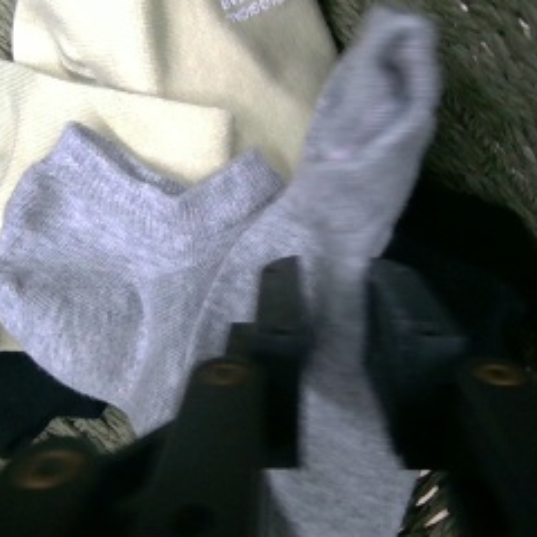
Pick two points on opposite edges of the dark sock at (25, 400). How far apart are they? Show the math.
Physical size ≈ 2.5 cm
Opposite edges: (6, 353), (39, 431)
Size in the image = √((39 − 6)² + (431 − 353)²) = 85 px
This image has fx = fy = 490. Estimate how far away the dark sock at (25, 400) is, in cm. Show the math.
Distance from the camera = focal length × physical size ÷ size in the image = 490 × 2.5 ÷ 85 = 14.4 cm
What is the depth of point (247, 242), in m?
0.099
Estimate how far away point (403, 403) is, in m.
0.077
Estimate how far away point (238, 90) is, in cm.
13.6
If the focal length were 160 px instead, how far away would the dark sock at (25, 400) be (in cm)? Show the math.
Distance from the camera = focal length × physical size ÷ size in the image = 160 × 2.5 ÷ 85 = 4.7 cm
